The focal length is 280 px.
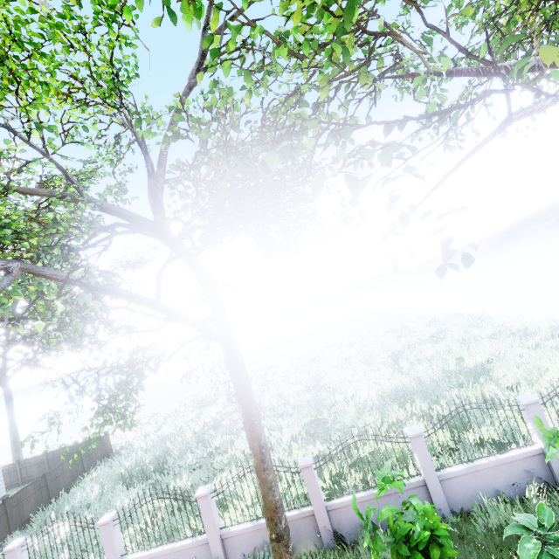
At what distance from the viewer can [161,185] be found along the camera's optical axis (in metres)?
7.86

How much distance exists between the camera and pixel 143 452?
19422mm

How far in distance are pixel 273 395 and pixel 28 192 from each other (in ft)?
70.1

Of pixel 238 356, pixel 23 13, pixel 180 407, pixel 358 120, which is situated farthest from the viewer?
pixel 180 407

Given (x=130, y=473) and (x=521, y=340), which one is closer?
(x=130, y=473)

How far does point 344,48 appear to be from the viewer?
2953 millimetres

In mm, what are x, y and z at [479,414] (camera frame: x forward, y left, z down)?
(11109, -7933, 5364)

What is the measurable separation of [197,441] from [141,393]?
49.2 metres

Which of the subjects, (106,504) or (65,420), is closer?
(106,504)

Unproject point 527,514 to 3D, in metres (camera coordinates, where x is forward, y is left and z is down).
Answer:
(6.55, -5.82, 5.51)

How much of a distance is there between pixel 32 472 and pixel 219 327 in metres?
26.9

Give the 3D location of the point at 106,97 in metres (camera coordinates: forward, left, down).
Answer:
(7.50, 4.63, -4.88)

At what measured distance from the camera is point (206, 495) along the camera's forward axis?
332 inches

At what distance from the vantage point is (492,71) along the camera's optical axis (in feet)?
11.1

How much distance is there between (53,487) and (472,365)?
26.6 metres

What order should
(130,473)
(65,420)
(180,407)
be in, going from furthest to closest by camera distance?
(65,420)
(180,407)
(130,473)

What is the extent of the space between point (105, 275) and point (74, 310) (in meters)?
4.49

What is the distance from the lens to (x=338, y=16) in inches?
112

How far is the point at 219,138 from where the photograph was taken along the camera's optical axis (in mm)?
3709

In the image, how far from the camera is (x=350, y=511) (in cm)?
811

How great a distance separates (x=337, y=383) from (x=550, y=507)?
48.3 ft

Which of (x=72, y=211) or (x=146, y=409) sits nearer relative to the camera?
(x=72, y=211)

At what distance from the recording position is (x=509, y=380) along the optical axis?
14.0 meters
